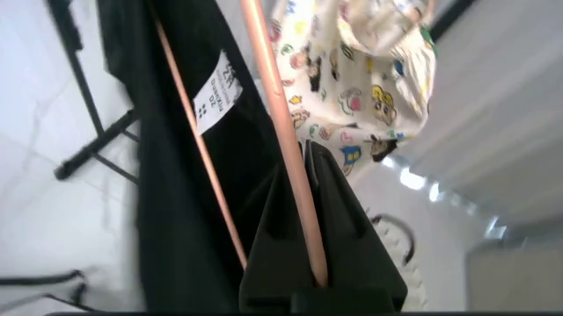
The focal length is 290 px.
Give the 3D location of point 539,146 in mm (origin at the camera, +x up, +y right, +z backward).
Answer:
(48, 1098, -1195)

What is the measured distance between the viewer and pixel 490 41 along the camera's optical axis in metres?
1.011

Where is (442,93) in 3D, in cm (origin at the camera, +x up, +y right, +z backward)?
(27.8, 69.7, -122.5)

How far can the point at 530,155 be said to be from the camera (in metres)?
1.258

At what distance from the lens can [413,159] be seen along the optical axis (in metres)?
1.556

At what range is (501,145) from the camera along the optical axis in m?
1.269

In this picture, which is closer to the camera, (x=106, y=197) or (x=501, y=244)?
(x=106, y=197)

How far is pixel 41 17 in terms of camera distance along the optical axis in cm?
128.9

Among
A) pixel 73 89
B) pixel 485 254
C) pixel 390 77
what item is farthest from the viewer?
pixel 485 254

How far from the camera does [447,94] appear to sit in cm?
121.7

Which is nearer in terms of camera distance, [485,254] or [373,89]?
[373,89]

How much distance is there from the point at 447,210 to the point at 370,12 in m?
1.521

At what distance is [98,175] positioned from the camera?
1.044 meters

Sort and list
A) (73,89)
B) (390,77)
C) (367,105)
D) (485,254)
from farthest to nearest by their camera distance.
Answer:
(485,254) → (73,89) → (367,105) → (390,77)

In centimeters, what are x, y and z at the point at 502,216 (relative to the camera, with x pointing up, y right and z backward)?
(-33.2, 124.7, -158.5)

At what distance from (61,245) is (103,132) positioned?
41.3cm

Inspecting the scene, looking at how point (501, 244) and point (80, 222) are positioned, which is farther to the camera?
point (501, 244)

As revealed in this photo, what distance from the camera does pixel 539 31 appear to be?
936 millimetres

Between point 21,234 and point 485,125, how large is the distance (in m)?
1.792

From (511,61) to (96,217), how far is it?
1588 mm

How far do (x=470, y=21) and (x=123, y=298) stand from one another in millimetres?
1476

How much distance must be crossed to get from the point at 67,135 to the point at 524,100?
5.808 feet

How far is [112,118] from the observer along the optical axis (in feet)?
3.854
